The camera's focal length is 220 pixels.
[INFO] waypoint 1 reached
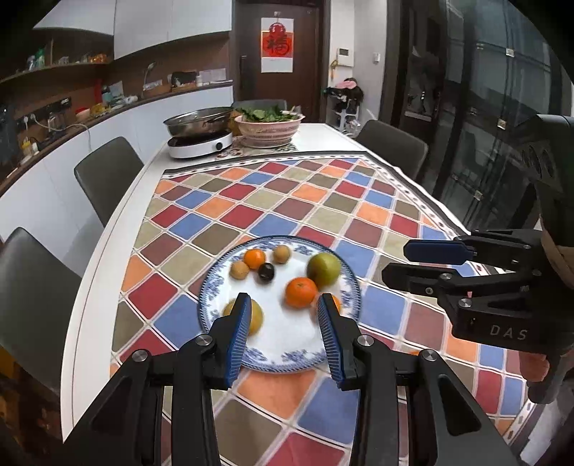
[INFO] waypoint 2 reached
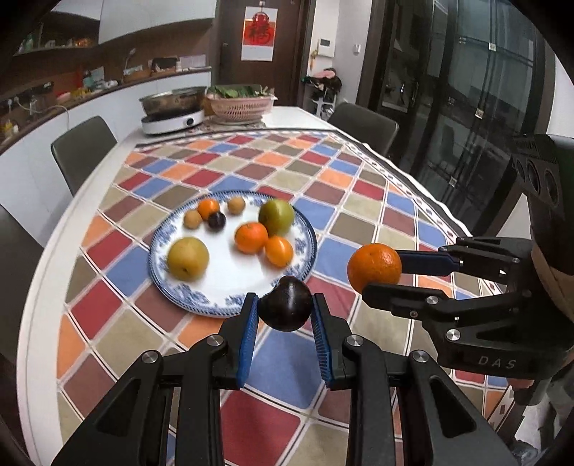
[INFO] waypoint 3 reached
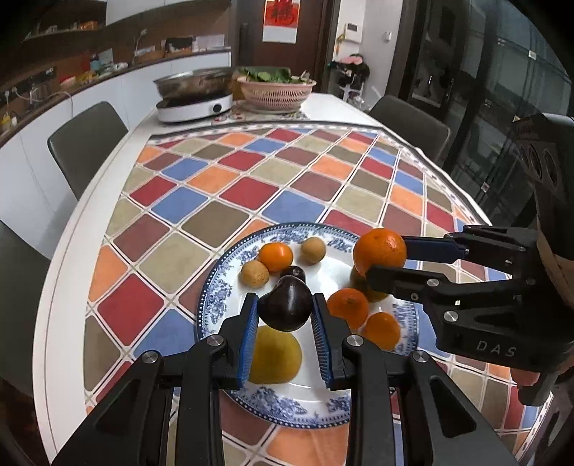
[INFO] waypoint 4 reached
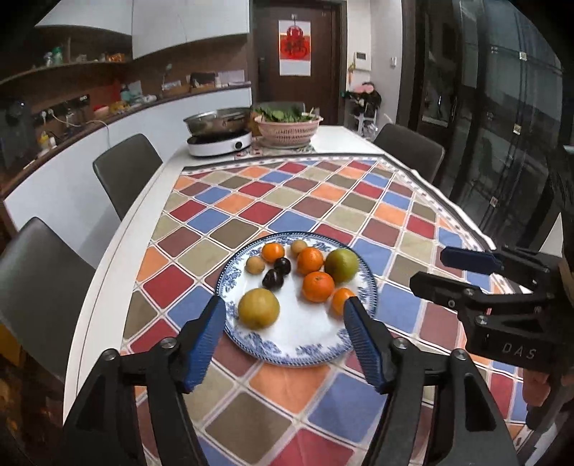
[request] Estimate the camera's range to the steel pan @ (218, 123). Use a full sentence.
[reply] The estimated depth of the steel pan @ (218, 123) from the camera is 637 mm.
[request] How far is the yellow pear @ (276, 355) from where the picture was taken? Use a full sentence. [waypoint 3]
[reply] Measured from the camera, the yellow pear @ (276, 355) is 140 mm away.
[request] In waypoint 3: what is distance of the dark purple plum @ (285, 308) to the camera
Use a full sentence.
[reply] The dark purple plum @ (285, 308) has a depth from the camera of 108 mm.
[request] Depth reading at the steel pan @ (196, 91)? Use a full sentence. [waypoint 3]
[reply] From where the picture was taken, the steel pan @ (196, 91) is about 473 mm away.
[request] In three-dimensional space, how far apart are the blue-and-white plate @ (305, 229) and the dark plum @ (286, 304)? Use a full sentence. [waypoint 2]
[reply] The segment joining the blue-and-white plate @ (305, 229) and the dark plum @ (286, 304) has a length of 201 mm.
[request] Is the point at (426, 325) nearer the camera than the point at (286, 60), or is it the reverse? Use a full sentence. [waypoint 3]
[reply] Of the point at (426, 325) and the point at (286, 60), the camera is closer to the point at (426, 325).
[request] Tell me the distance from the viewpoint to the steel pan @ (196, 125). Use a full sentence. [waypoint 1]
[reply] Along the camera's viewing axis, the steel pan @ (196, 125) is 611 mm out.
